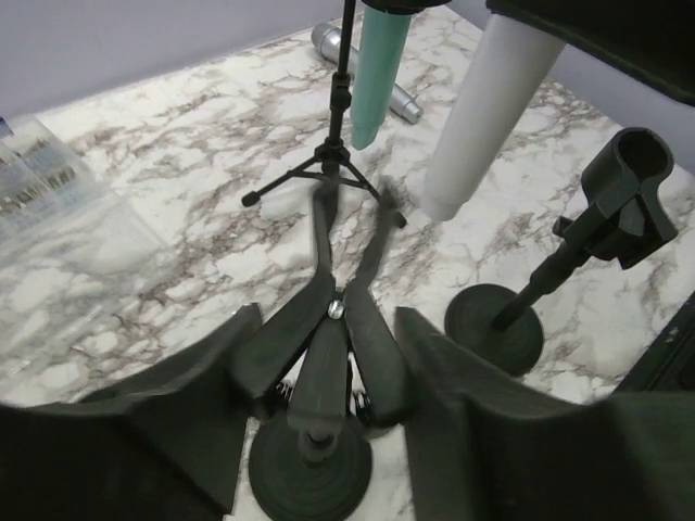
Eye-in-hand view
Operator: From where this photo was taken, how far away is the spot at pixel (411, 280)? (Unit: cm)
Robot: Around 49.4 cm.
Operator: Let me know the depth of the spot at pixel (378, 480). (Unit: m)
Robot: Somewhere near 0.378 m.
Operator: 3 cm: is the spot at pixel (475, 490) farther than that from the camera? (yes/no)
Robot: yes
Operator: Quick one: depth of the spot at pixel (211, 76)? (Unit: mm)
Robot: That's 642 mm.
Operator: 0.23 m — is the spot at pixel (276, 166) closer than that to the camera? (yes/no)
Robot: no
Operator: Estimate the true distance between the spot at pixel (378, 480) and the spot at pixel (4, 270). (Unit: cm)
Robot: Estimated: 43.0 cm.
